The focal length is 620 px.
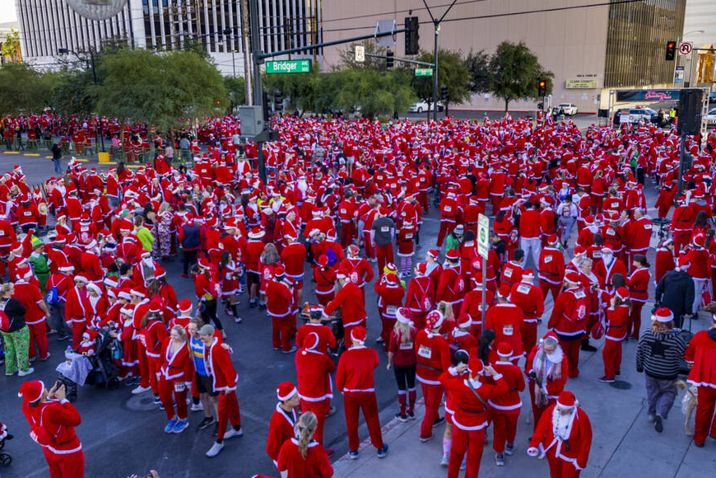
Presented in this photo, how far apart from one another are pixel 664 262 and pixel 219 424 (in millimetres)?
8047

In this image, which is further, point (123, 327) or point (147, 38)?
point (147, 38)

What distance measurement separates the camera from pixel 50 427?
575 cm

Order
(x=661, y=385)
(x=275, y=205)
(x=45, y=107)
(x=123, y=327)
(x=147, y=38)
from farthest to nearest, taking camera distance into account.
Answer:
(x=147, y=38) → (x=45, y=107) → (x=275, y=205) → (x=123, y=327) → (x=661, y=385)

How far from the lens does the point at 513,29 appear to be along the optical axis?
70.9m

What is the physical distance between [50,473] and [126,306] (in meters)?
2.99

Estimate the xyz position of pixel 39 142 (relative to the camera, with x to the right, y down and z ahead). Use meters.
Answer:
(-21.93, -6.65, 43.09)

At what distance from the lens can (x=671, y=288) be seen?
9.26 m

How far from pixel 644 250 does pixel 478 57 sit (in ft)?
154

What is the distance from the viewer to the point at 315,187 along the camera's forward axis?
1815 cm

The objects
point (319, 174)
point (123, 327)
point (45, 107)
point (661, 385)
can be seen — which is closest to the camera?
point (661, 385)

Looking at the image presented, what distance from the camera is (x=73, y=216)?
1565cm

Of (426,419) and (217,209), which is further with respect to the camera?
(217,209)

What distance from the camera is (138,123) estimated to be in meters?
33.2

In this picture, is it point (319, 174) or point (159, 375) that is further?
point (319, 174)

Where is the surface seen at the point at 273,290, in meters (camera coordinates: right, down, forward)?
(-1.31, 0.80, 9.64)

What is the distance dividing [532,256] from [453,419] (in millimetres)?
8026

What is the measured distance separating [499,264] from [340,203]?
17.1 ft

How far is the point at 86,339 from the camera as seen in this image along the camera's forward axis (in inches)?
347

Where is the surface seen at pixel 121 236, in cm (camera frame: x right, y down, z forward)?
(-490, -4, 1292)

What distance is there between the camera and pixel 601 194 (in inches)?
709

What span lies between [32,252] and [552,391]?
30.6ft

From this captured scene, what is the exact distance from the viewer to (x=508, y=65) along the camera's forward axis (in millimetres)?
52268
